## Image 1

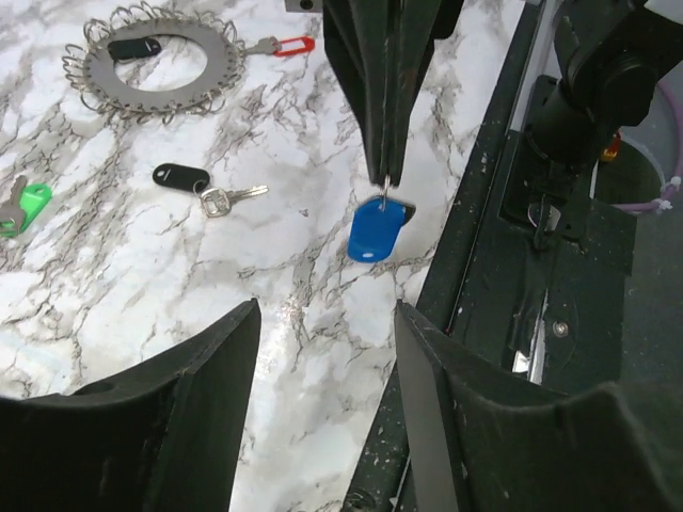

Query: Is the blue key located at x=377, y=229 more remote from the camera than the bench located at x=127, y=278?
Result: no
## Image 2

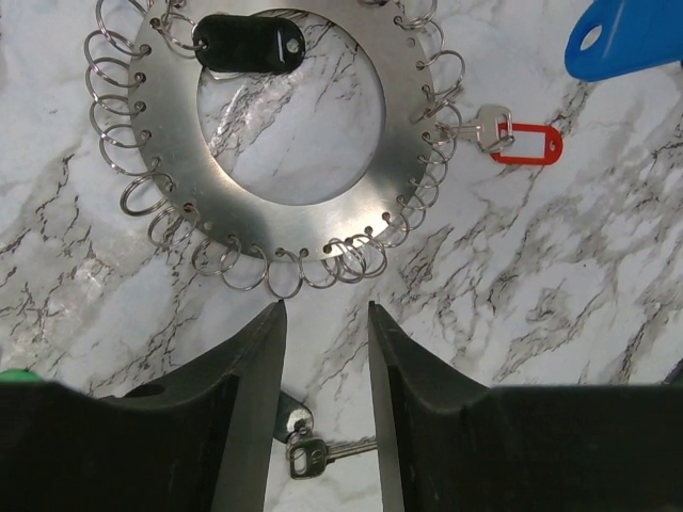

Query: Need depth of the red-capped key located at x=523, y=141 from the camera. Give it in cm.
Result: 23.1 cm
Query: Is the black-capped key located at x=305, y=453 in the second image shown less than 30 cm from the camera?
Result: yes
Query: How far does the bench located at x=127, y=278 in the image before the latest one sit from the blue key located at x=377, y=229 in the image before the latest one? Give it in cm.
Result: 20.4 cm
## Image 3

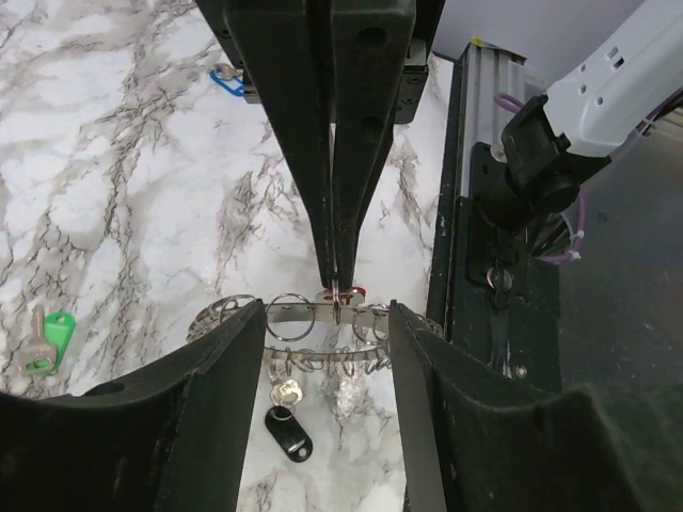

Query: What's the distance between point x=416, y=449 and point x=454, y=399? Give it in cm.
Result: 2.5 cm
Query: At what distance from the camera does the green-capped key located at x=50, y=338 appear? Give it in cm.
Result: 31.6 cm
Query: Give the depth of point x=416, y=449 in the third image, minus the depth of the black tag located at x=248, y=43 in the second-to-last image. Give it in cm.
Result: -9.1 cm
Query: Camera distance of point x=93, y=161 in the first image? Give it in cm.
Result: 34.1 cm
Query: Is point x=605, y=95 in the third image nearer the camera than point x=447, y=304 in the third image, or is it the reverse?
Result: point x=605, y=95 in the third image
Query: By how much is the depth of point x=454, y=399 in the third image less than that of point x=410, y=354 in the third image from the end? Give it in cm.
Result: 4.6 cm
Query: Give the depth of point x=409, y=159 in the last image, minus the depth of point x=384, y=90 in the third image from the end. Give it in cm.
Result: 34.4 cm
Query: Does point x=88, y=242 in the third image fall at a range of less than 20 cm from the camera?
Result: no
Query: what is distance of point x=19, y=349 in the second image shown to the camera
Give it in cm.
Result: 17.5 cm
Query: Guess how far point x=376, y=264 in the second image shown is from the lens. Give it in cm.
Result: 21.7 cm
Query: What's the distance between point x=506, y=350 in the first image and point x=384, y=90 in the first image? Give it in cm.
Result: 21.9 cm
